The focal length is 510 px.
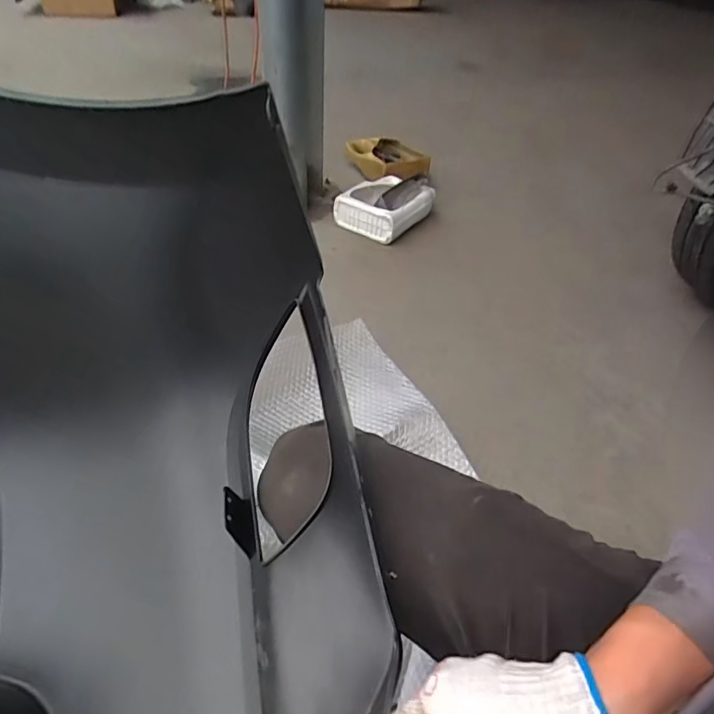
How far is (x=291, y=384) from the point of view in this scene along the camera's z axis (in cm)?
102.4

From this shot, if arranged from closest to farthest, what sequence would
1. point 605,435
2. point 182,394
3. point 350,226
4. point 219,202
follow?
point 219,202 < point 182,394 < point 605,435 < point 350,226

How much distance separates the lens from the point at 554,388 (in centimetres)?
112.7

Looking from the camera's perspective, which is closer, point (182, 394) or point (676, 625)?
point (676, 625)

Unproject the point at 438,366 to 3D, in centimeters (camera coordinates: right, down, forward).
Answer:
(19.2, 2.2, 120.0)

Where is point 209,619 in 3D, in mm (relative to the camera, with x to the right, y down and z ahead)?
(-134, 239, 465)

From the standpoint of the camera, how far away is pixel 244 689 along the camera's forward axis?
0.442 m

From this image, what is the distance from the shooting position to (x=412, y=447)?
0.925 m

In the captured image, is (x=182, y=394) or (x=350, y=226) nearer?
(x=182, y=394)

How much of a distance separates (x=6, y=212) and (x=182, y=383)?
194 millimetres

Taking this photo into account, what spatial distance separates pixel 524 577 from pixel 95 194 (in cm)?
45.0

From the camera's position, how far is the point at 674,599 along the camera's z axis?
284 mm

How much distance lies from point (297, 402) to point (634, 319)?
930 millimetres

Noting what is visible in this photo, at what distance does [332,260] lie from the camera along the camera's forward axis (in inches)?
53.99

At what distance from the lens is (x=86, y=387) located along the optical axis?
1.529 ft

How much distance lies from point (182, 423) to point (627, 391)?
3.248 feet

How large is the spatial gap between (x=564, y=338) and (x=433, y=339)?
31.0 cm

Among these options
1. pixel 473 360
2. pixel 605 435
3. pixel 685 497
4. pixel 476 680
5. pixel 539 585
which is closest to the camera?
pixel 476 680

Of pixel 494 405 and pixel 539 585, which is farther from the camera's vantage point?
pixel 494 405

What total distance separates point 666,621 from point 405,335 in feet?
3.356

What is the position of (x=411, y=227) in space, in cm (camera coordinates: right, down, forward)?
(16.3, -39.0, 154.8)

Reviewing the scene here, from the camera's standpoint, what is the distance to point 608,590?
1.305 feet

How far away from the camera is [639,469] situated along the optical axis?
100.0cm
